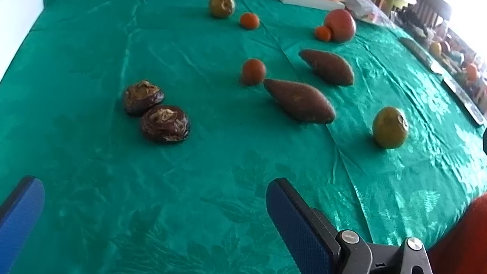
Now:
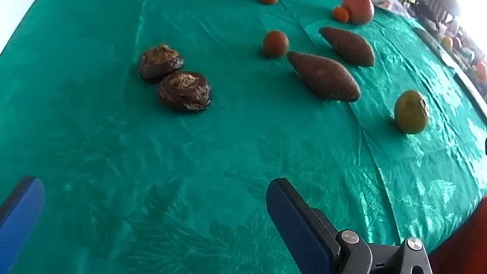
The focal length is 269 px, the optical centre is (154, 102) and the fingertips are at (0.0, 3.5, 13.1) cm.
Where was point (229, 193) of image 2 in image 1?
[206, 216]
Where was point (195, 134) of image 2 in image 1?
[175, 163]
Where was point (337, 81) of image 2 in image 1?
[312, 105]
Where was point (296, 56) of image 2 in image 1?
[273, 83]
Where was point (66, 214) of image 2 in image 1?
[61, 235]
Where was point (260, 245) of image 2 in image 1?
[233, 261]
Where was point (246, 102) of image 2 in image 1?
[225, 130]
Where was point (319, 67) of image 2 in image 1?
[295, 93]
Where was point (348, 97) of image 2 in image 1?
[323, 119]
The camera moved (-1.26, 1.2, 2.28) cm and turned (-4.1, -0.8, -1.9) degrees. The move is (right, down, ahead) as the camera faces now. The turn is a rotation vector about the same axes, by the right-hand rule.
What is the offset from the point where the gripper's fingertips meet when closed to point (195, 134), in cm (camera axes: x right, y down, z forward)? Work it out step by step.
Same point in image 1: (175, 163)
Lens distortion: small
Without the rotation = (175, 163) rotated by (4.1, 0.8, 1.9) degrees = (177, 144)
Disparity in x = 177 − 195 = -18 px
Pixels from centre = 177 − 154 = 23 px
Depth = (focal length × move right − pixels from centre × move ahead) / disparity = (269 × (-1.26) − 23 × 2.28) / (-18) = (-338.94 − 52.44) / (-18) = -391.38 / (-18) = 21.7 cm
Right of the camera = (x − centre x) × depth / focal length = (195 − 154) × 21.7 / 269 = 3.3 cm
Down from the camera = (y − centre y) × depth / focal length = (134 − 102) × 21.7 / 269 = 2.6 cm
From the fingertips = (right, down, depth) − fingertips = (3.3, 2.6, 21.7) − (0.0, 3.5, 13.1) = (3.3, -0.9, 8.6) cm
Would closing now pinch that exact spot? no
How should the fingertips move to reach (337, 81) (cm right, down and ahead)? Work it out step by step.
Same point in image 1: (312, 105)
Lens distortion: too large to triangulate
Estimated depth ≈ 21.8 cm
Right of the camera ≈ 17.9 cm
Down from the camera ≈ -2.1 cm
From the fingertips = (right, down, depth) − fingertips = (17.9, -2.1, 21.8) − (0.0, 3.5, 13.1) = (17.9, -5.6, 8.7) cm
Would closing now pinch that exact spot? no
